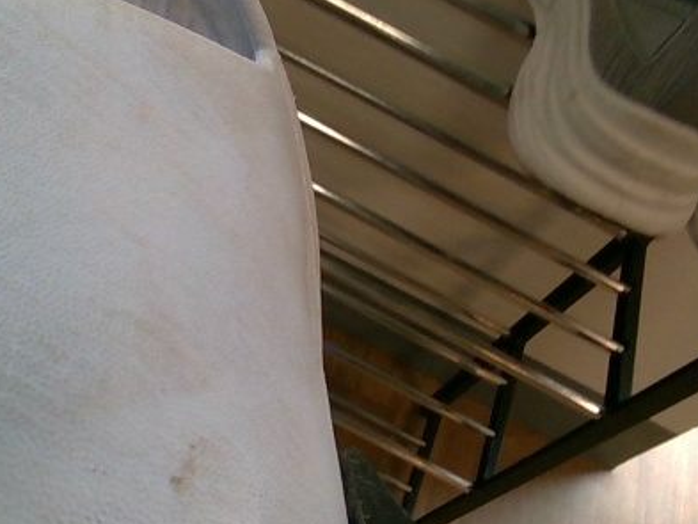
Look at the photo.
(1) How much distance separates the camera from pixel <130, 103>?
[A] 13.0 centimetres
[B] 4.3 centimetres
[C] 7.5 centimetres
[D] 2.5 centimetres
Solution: C
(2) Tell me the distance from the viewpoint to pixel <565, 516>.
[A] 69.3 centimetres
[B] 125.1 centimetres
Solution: A
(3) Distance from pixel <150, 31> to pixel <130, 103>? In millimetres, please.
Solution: 14 millimetres.
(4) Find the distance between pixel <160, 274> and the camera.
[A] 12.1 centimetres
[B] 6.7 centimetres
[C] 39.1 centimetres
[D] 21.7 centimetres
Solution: B
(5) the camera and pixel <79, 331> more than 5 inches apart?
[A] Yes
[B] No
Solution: B
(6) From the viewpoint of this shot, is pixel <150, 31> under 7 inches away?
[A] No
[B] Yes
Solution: B
